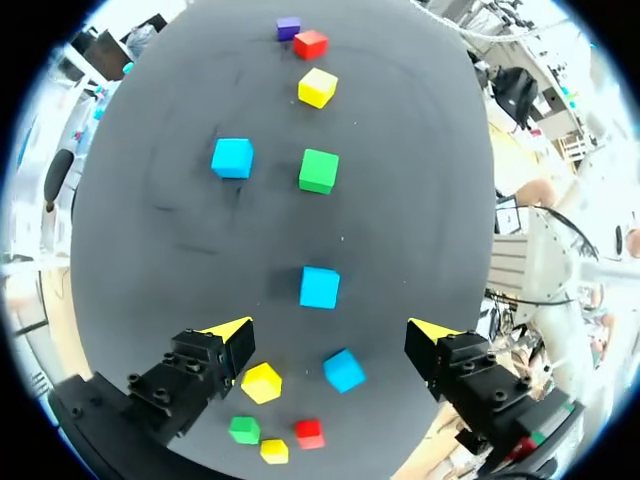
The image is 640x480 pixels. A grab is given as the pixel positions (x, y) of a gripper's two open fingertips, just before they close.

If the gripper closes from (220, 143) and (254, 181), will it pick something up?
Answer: Yes

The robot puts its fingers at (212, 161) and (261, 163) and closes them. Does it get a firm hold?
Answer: Yes

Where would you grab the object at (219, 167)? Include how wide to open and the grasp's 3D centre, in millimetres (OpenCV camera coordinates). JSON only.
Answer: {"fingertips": [[202, 162], [273, 163]], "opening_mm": 77, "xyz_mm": [-93, -81, 182]}

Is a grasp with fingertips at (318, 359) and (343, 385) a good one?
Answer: Yes

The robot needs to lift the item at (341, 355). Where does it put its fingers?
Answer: [[322, 378], [363, 353]]

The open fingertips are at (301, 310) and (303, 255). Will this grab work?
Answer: Yes

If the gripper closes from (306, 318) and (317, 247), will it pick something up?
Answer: Yes

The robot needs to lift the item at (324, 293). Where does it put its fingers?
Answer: [[289, 282], [344, 286]]

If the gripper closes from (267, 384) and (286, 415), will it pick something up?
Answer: No

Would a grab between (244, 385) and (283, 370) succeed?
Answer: Yes

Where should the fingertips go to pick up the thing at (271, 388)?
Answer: [[246, 356], [280, 398]]

